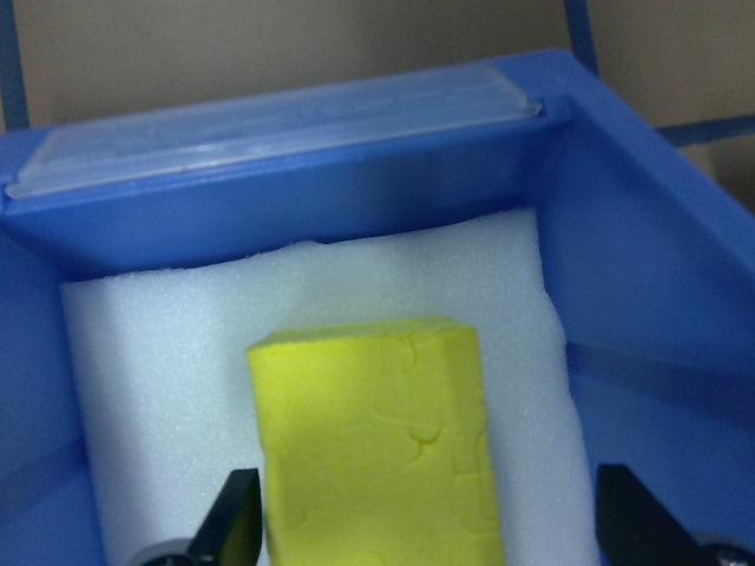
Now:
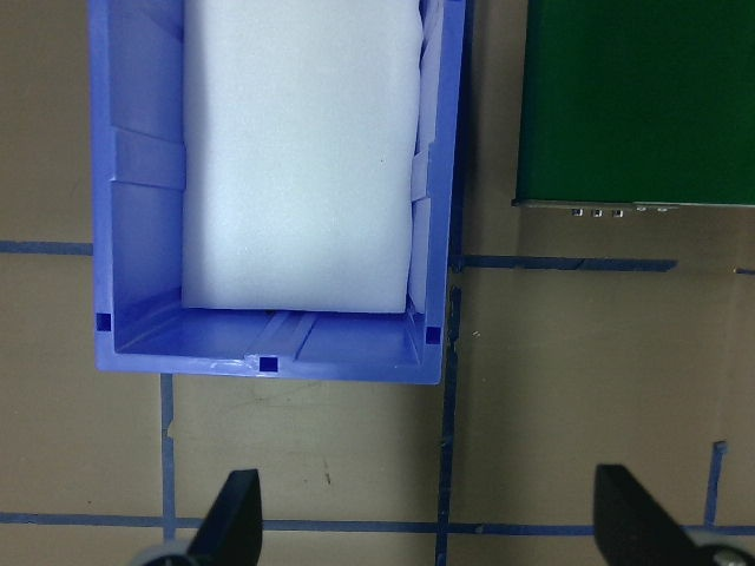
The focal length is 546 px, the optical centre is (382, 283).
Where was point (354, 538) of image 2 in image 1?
out of view
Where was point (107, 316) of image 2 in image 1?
out of view
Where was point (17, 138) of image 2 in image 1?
out of view
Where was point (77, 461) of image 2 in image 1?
out of view
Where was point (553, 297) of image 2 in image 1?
out of view
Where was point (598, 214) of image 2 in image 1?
out of view
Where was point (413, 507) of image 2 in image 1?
out of view
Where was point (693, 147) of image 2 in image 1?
out of view
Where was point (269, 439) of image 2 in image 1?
out of view
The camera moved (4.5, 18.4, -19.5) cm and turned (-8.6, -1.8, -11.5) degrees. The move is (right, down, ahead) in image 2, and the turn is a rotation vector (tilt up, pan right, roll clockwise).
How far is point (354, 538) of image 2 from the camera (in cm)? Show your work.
Same point in image 1: out of view, so can't triangulate
Depth ≈ 48.3 cm
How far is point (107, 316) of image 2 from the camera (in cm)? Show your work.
Same point in image 1: out of view, so can't triangulate
Depth ≈ 31.0 cm
